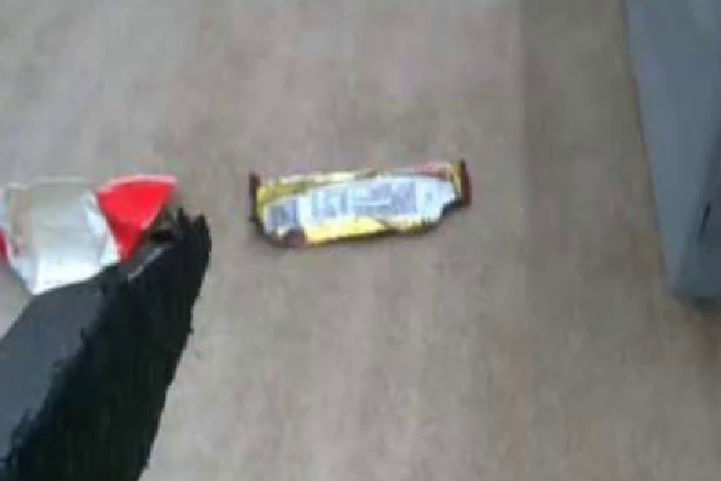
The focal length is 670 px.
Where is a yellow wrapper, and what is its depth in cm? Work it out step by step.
Pixel: (302, 211)
Edges: (252, 212), (470, 198)
Size in the image = sqrt((470 - 252)^2 + (212 - 198)^2) = 218 px
Real size ≈ 20.4 cm
Distance = focal length * real size / size in the image = 670 * 20.4 / 218 = 62.7 cm
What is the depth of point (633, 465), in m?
0.491
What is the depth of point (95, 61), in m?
0.758
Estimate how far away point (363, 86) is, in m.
0.732
